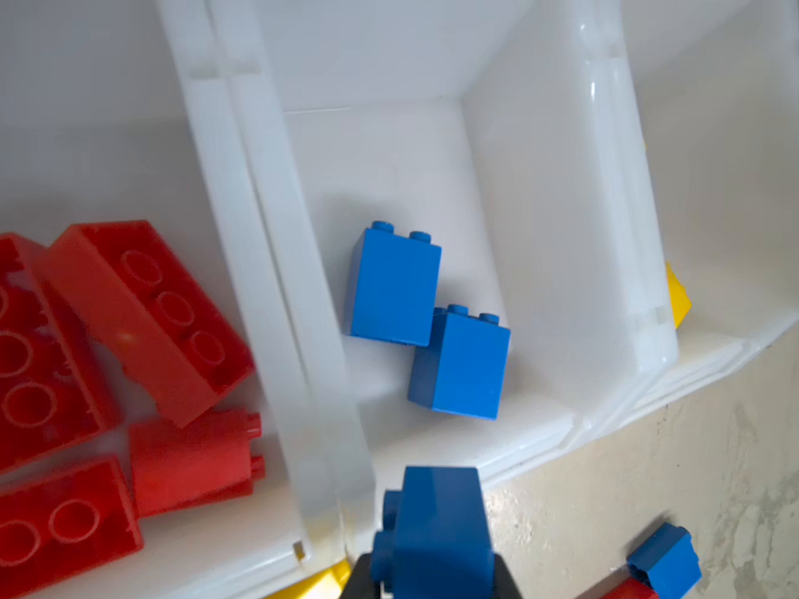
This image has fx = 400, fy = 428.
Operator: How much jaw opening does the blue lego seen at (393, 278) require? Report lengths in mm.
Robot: About 34 mm.
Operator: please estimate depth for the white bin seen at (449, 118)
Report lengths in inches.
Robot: About 7.8 in.
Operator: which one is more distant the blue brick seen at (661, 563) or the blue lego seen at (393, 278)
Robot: The blue brick.
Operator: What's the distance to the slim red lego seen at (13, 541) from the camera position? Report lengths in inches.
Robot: About 4.9 in.
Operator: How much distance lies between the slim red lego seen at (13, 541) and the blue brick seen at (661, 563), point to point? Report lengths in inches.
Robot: About 11.6 in.
